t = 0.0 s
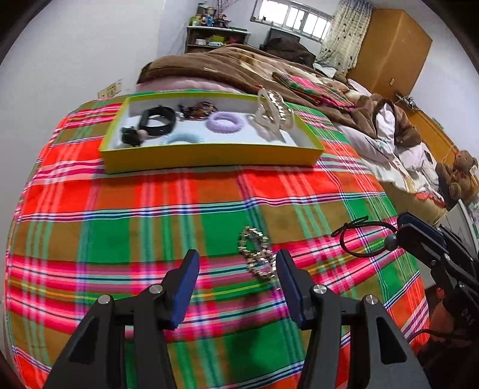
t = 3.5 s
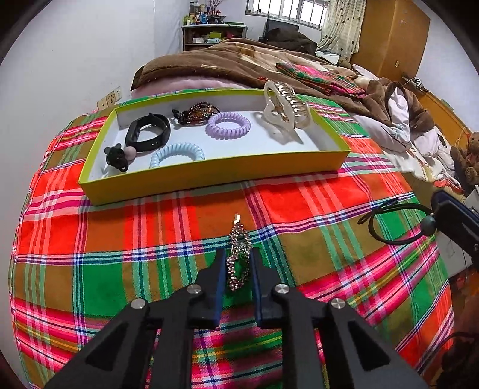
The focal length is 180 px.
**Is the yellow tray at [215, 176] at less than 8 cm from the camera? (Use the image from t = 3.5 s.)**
no

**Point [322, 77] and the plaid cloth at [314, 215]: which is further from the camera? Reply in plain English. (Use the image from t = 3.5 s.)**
Point [322, 77] lies farther out.

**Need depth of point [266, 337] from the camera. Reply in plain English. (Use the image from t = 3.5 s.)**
Looks like 9.9 cm.

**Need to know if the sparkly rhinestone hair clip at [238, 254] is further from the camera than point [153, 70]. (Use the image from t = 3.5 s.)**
no

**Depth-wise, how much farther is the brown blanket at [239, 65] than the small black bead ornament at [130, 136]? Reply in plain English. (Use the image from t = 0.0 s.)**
Around 36.8 cm, I think.

